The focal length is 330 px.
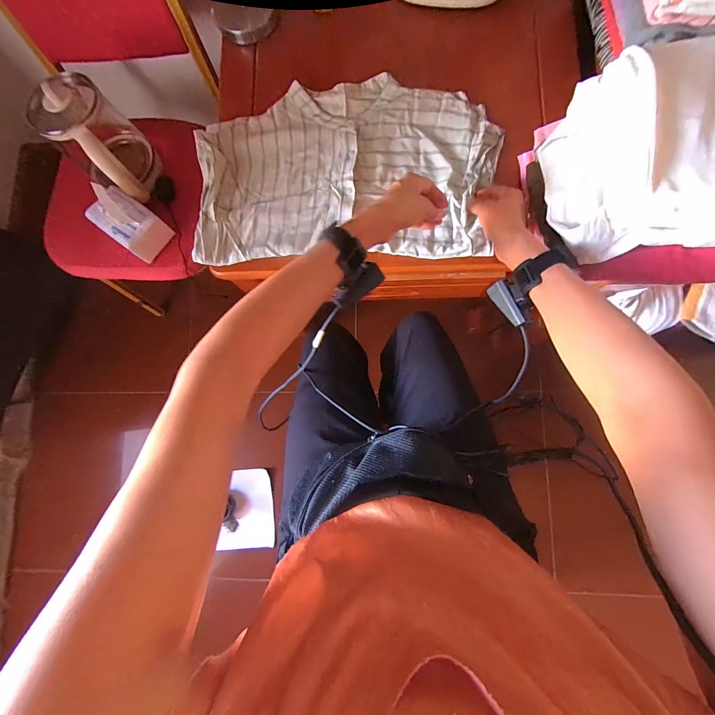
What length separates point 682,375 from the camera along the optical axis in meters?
0.27

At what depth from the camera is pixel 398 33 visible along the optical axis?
0.62 meters

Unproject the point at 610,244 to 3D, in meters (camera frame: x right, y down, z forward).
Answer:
(0.307, -0.137, 0.401)

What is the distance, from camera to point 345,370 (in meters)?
0.66

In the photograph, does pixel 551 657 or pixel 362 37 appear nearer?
pixel 551 657

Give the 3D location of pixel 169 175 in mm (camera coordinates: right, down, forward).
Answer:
(-444, -430, 782)

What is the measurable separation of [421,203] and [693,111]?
27.6cm

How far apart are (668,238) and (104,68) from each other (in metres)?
1.33

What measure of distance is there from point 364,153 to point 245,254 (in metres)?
0.27

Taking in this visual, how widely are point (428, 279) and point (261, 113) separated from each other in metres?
0.43

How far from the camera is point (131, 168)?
730 mm

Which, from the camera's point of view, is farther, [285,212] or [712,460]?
[285,212]

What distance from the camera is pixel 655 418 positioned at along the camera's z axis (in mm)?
270

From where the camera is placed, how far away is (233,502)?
40.56 inches

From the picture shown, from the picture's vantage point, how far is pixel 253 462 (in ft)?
3.25

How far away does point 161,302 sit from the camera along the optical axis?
1194mm

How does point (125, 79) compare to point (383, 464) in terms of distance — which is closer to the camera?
point (383, 464)

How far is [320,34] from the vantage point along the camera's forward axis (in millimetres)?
632

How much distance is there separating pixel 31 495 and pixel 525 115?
1730 mm

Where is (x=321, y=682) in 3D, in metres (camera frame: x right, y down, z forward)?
(-0.018, 0.161, 0.164)

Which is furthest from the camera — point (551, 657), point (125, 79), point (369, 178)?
point (125, 79)

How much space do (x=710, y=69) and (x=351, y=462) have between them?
592 mm

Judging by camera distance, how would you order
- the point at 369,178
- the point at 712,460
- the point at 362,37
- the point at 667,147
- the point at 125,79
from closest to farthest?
the point at 712,460
the point at 667,147
the point at 369,178
the point at 362,37
the point at 125,79
